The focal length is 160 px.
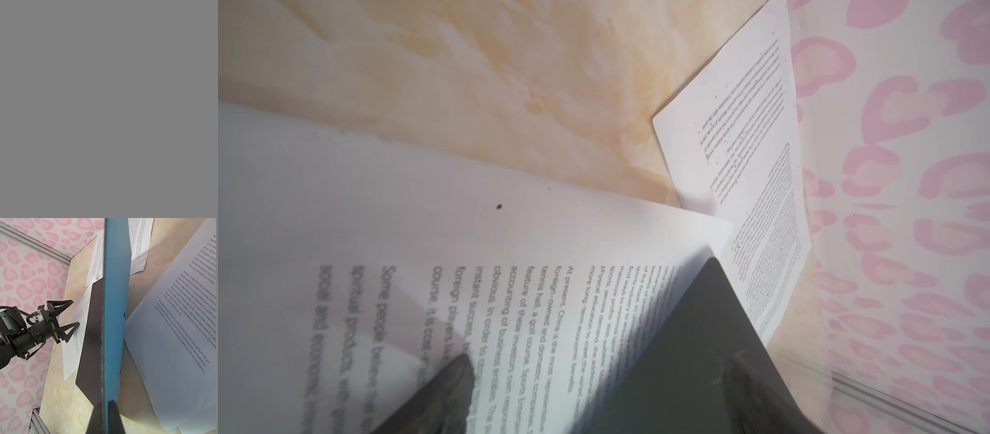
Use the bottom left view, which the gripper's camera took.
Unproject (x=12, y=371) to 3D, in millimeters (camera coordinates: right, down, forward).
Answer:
(-432, 192, 737)

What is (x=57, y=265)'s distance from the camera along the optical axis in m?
0.87

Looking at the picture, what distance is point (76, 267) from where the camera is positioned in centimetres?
73.2

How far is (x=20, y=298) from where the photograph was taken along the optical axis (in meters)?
0.76

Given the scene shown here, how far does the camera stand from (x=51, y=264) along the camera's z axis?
850 millimetres

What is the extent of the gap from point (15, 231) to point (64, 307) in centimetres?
51.2

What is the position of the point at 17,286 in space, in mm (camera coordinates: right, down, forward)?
(-432, -174, 753)

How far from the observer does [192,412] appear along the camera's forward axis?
236 mm

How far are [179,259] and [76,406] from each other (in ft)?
1.45

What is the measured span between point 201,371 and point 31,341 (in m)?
0.43

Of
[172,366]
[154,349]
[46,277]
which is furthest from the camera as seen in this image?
[46,277]

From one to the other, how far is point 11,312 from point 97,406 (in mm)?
449

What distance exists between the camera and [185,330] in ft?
0.87

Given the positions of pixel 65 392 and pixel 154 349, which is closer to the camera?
pixel 154 349

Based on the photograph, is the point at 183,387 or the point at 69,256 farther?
the point at 69,256

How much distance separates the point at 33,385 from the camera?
78.6cm

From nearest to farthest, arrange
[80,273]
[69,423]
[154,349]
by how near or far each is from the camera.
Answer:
[154,349] → [69,423] → [80,273]

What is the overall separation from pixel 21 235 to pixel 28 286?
0.726 ft

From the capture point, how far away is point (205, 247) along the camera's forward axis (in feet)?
0.87

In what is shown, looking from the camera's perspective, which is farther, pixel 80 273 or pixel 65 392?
pixel 80 273

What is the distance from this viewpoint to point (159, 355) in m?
0.29

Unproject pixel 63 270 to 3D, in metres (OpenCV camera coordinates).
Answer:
(-0.246, -0.292, 0.891)

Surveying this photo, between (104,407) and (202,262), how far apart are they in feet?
0.91
